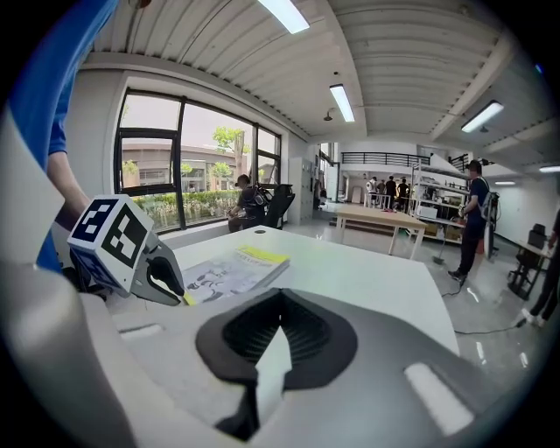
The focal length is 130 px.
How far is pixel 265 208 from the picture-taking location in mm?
2078

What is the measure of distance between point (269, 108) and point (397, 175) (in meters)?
5.234

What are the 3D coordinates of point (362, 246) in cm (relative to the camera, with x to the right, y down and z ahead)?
(161.1, 43.1, 233.7)

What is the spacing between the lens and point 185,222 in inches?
74.23

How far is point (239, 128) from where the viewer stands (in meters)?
2.429

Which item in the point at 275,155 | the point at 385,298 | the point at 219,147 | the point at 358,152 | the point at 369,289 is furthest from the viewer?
the point at 358,152

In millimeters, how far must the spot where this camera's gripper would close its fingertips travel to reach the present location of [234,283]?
196

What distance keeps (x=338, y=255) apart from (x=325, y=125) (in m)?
4.164

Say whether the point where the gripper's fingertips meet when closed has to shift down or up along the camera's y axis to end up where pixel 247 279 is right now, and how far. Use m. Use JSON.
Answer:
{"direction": "down", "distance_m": 0.070}

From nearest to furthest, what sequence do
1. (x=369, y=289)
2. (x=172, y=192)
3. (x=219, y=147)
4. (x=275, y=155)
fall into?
(x=369, y=289)
(x=172, y=192)
(x=219, y=147)
(x=275, y=155)

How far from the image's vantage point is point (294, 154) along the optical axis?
3633mm

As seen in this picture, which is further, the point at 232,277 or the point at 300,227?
the point at 300,227

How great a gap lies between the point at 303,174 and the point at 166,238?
3.264 m

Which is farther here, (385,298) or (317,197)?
(317,197)

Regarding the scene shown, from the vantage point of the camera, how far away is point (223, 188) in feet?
8.193

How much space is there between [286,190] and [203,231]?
148.8 cm

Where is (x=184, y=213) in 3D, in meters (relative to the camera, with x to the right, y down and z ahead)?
(-1.568, -0.171, 1.855)

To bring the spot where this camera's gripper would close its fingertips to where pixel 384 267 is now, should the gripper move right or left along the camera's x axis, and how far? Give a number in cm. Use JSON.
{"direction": "right", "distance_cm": 33.1}

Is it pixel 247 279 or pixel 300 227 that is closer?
pixel 247 279

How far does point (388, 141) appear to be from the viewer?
2713mm

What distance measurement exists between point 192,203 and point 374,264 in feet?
8.348

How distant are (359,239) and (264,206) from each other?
219.2 centimetres

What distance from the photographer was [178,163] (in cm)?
162.0

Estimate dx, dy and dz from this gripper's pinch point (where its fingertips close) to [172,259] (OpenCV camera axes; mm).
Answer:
(-199, 14, 99)

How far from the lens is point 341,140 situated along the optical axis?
3.468m

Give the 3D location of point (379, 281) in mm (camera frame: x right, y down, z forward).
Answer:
(257, 149, 281)

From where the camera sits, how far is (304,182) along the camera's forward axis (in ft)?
11.341
